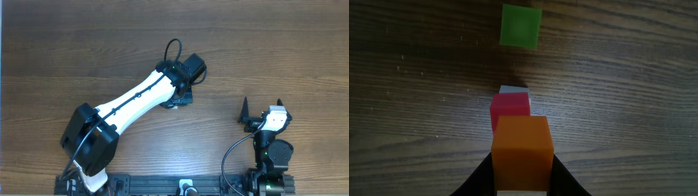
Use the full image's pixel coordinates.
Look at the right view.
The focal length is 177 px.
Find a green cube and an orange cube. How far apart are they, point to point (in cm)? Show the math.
Green cube: at (520, 24), depth ≈ 11.7 cm
Orange cube: at (523, 152), depth ≈ 7.8 cm
Offset across the image ≈ 7.3 cm
Depth offset = 11.7 - 7.8 = 3.9 cm
Distance = √(offset across the image² + depth offset²) = √(7.3² + 3.9²) = 8.3 cm
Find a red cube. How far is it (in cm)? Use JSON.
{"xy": [510, 108], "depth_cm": 11.1}
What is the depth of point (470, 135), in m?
0.179
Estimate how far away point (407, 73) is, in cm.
15.5
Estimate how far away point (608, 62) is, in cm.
15.6
